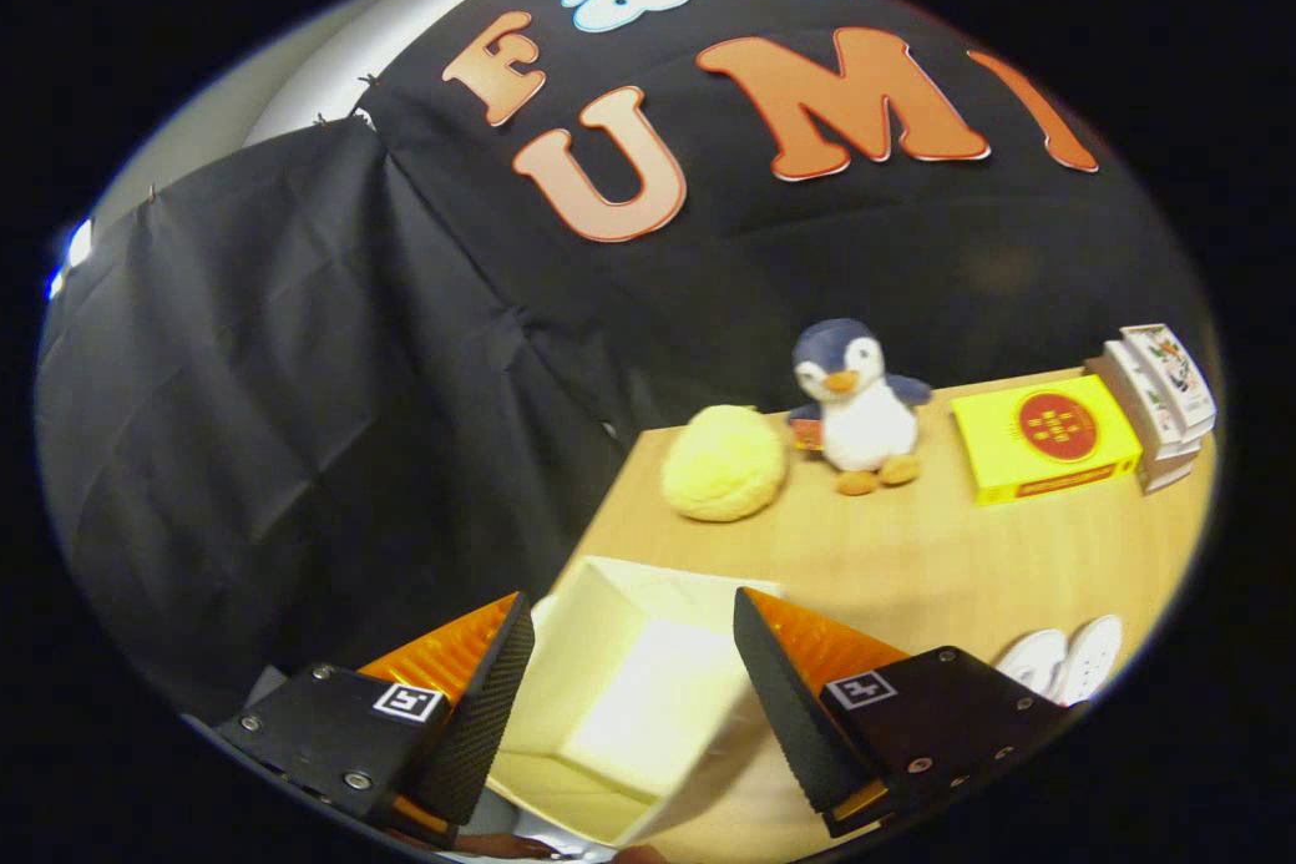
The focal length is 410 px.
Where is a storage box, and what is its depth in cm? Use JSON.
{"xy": [636, 716], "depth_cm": 31.3}
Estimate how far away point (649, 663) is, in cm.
35.9
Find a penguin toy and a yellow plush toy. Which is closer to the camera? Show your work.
Penguin toy: pixel (867, 400), depth ≈ 39.2 cm
Yellow plush toy: pixel (724, 469), depth ≈ 44.8 cm
Depths: 39.2 < 44.8
Answer: penguin toy
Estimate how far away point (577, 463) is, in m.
1.01
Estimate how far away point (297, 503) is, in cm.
61.2
